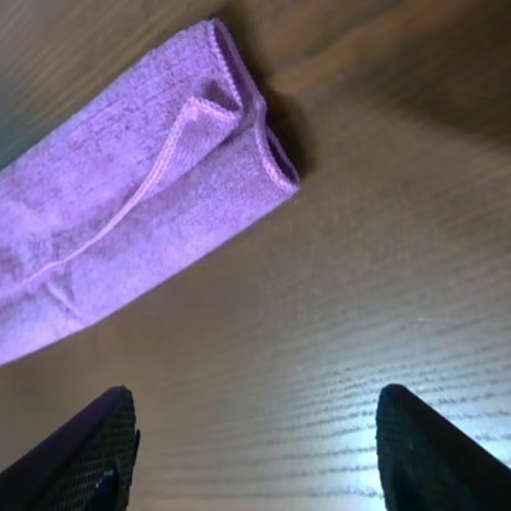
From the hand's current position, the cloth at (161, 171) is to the left.
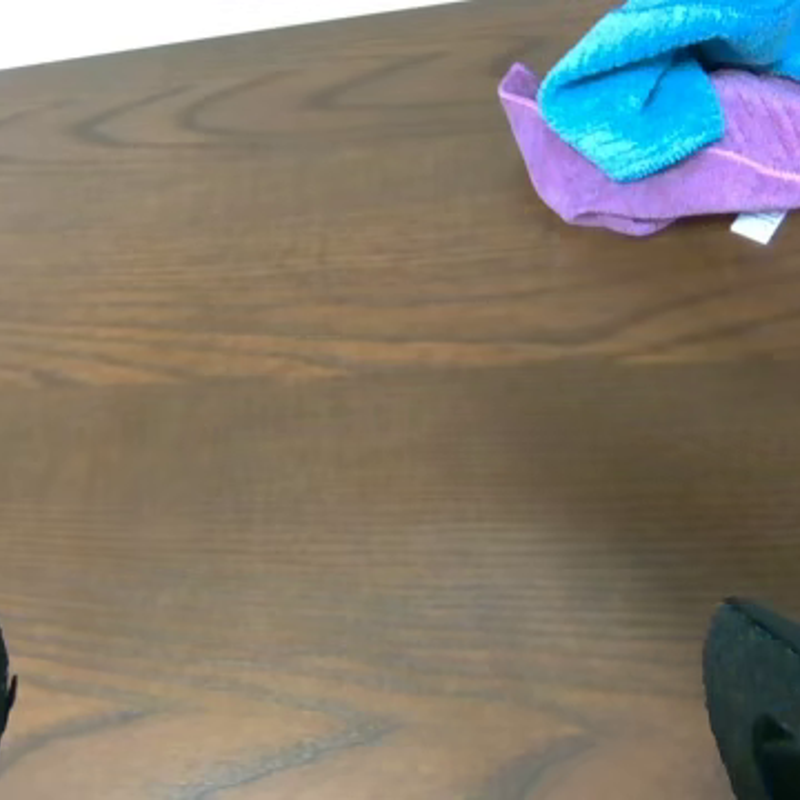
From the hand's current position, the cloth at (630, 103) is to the right.
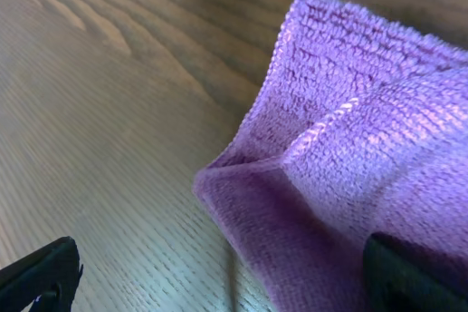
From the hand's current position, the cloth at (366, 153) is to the right.
